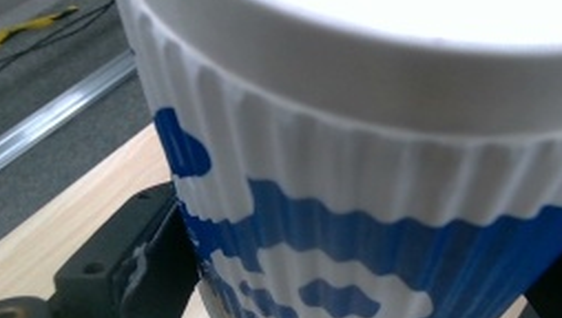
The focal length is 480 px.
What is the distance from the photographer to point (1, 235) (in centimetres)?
119.0

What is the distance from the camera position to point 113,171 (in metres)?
0.534

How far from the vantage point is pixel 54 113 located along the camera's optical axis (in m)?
1.388

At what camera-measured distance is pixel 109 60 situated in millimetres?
1534

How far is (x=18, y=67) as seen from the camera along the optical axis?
1.506 meters

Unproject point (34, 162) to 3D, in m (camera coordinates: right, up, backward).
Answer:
(-0.651, -0.010, -1.309)

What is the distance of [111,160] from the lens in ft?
1.781

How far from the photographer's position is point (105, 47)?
61.77 inches

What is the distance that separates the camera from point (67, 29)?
1.611 metres

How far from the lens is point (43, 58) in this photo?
1533 millimetres
